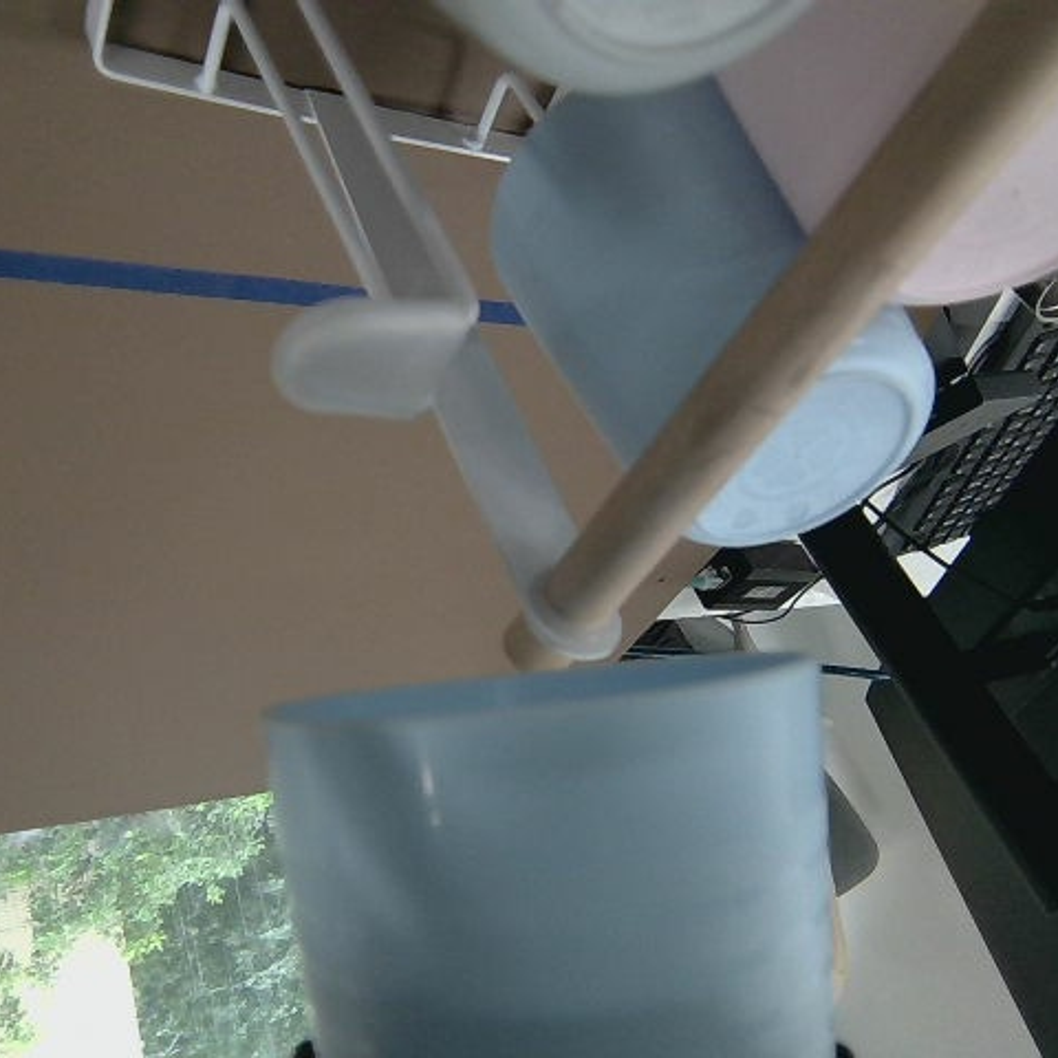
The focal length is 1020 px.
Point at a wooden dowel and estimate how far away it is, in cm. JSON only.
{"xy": [1026, 49], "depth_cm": 10.9}
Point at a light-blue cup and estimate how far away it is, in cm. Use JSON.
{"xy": [556, 865], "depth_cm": 9.1}
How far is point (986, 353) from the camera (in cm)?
68.7
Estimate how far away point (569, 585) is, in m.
0.176
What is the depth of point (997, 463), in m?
0.806
